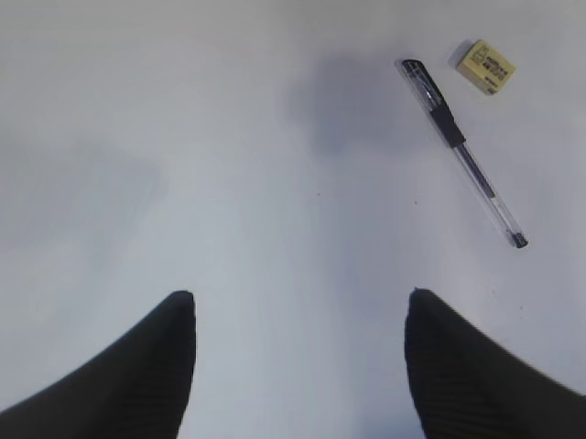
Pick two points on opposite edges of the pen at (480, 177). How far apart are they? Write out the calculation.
True size ≈ 15.1 cm
Opposite edges: (407, 59), (523, 247)
Apparent size = √((523 - 407)² + (247 - 59)²) = 221 px
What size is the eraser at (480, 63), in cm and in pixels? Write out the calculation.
True size ≈ 3.3 cm
Opposite edges: (467, 52), (504, 83)
Apparent size = √((504 - 467)² + (83 - 52)²) = 48 px
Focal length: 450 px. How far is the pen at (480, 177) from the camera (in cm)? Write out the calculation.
Depth = focal length × true size / apparent size = 450 × 15.1 / 221 = 30.7 cm
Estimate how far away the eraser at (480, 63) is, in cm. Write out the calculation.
Depth = focal length × true size / apparent size = 450 × 3.3 / 48 = 30.9 cm
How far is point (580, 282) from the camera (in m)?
0.320
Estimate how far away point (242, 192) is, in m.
0.302
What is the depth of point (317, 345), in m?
0.304
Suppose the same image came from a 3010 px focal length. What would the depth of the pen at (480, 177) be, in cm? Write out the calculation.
Depth = focal length × true size / apparent size = 3010 × 15.1 / 221 = 205.7 cm
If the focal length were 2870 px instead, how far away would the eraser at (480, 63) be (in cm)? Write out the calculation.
Depth = focal length × true size / apparent size = 2870 × 3.3 / 48 = 197.3 cm
